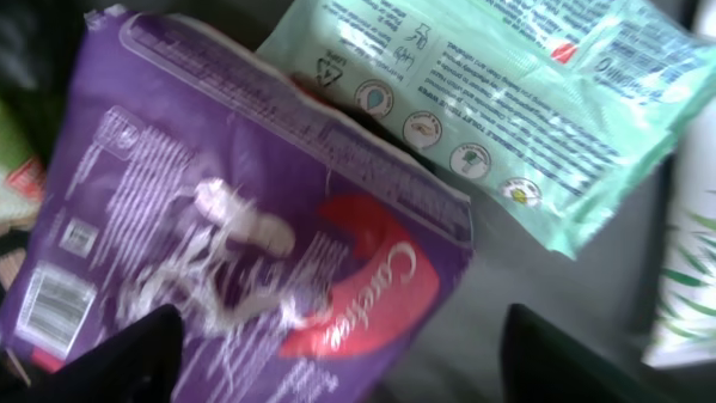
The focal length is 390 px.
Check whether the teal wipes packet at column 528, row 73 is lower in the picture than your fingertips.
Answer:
No
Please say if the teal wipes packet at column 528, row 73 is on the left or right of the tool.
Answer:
Right
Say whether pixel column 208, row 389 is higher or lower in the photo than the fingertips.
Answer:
Lower
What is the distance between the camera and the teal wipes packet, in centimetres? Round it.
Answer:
12 centimeters
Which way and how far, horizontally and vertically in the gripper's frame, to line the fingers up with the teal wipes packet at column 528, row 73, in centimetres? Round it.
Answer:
6 centimeters to the right, then 5 centimeters up
